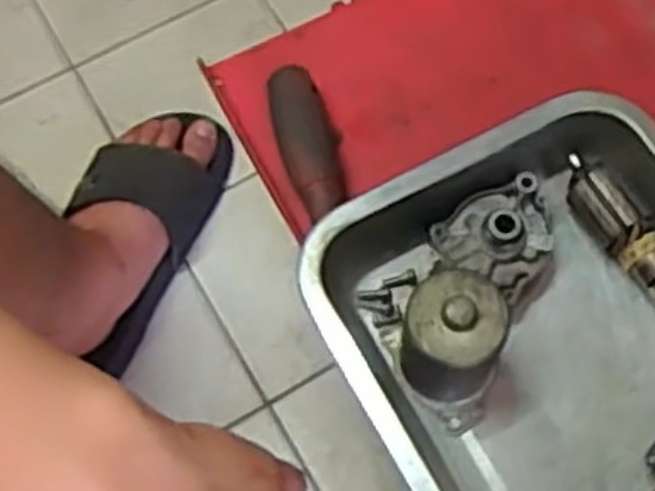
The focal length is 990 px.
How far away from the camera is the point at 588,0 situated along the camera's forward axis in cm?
61.1

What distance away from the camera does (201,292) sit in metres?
0.91

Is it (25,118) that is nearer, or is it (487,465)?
(487,465)

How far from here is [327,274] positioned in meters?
0.51

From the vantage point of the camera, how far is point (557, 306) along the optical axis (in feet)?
1.73

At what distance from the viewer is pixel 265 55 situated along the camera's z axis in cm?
60.7

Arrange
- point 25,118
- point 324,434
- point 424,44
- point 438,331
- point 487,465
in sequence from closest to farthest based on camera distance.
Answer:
point 438,331 → point 487,465 → point 424,44 → point 324,434 → point 25,118

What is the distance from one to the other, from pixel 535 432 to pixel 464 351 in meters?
0.08

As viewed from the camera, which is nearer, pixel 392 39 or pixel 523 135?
pixel 523 135

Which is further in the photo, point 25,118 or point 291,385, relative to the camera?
point 25,118

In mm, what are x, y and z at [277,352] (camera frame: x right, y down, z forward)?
(-44, 95, 883)

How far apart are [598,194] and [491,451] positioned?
0.15 metres

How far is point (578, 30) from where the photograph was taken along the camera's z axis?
60.5cm

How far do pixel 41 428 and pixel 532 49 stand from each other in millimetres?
386

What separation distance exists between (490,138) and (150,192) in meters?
0.45

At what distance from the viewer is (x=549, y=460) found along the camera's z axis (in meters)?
0.50

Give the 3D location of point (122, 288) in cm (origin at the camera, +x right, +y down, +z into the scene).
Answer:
(-16.5, 3.5, 82.0)

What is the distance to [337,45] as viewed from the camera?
0.60m

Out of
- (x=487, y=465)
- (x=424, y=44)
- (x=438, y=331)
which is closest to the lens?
(x=438, y=331)

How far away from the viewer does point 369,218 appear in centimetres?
52.0

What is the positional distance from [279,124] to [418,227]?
99 millimetres

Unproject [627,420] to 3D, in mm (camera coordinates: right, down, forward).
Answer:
(156, 91, 508)

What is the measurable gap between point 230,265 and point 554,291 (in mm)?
446
